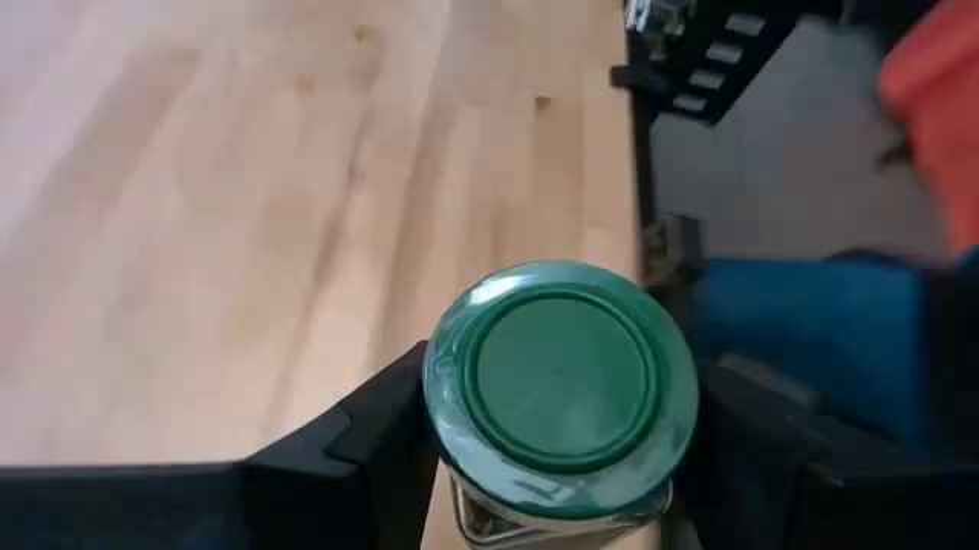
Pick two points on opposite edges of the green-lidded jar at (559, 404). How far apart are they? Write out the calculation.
Real size ≈ 4.3 cm
Endpoints: (427, 404), (696, 404)
Size in the image = 696 - 427 = 269 px
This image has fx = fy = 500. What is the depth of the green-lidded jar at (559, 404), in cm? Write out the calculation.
Distance = focal length * real size / size in the image = 500 * 4.3 / 269 = 8.0 cm
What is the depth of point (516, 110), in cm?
43.8
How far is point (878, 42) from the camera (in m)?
2.252
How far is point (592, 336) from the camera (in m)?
0.085
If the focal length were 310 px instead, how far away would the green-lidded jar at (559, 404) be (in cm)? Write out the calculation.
Distance = focal length * real size / size in the image = 310 * 4.3 / 269 = 5.0 cm
